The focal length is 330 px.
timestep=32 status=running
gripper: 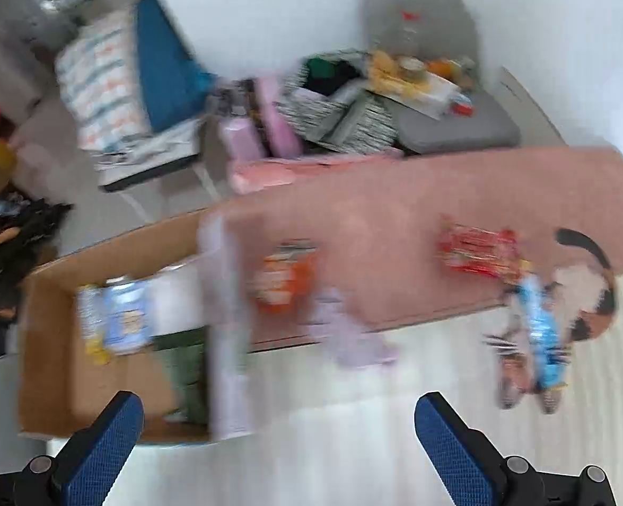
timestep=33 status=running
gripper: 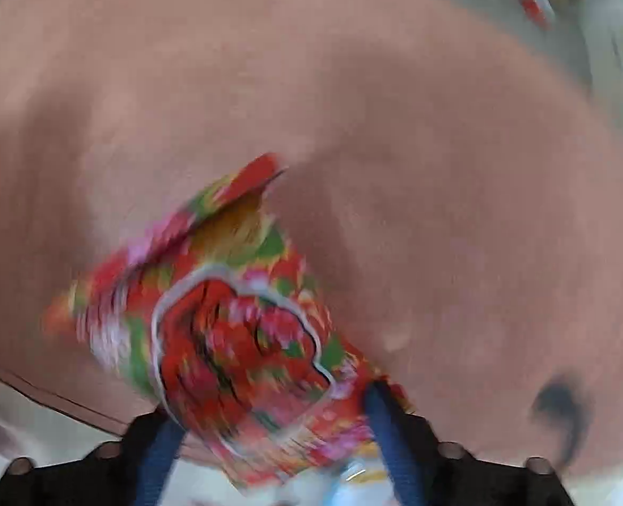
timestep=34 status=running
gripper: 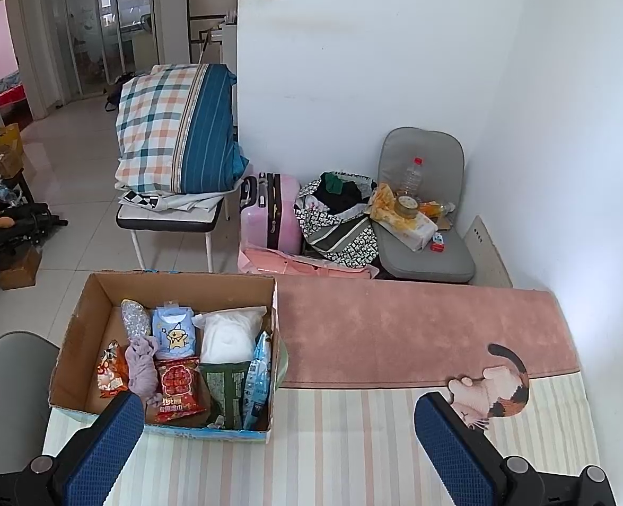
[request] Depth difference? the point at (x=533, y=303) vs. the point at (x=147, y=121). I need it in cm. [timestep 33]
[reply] 2.3 centimetres
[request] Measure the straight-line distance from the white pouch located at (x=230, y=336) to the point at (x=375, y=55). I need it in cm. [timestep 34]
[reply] 103.7 centimetres
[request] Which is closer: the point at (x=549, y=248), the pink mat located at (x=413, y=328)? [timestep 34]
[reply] the pink mat located at (x=413, y=328)
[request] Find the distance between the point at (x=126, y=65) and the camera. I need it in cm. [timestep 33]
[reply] 12.0 centimetres
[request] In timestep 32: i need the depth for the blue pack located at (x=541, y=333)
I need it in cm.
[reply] 33.6 centimetres
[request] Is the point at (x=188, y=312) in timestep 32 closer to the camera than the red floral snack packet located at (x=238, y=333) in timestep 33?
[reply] no
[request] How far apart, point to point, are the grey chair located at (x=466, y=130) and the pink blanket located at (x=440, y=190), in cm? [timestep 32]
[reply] 57.6 centimetres
